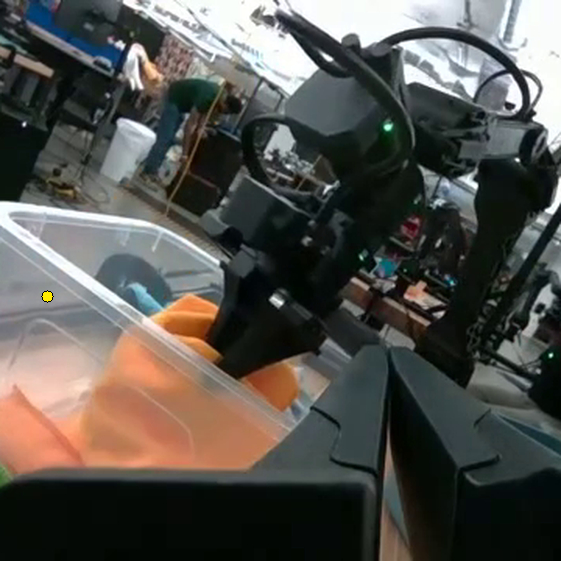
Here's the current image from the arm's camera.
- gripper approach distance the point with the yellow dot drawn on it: 0.189 metres
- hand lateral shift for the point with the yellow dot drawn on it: 0.193 metres to the left
